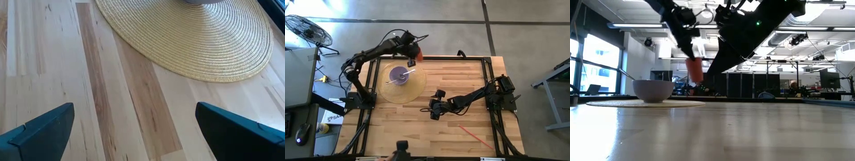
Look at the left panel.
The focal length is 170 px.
| the placemat at pixel (x=186, y=33) forward offset from the fingertips along the gripper's pointing direction | 18.6 cm. |
| offset from gripper axis to the placemat at pixel (x=186, y=33) | Right: 9.3 cm, then up: 3.1 cm. |
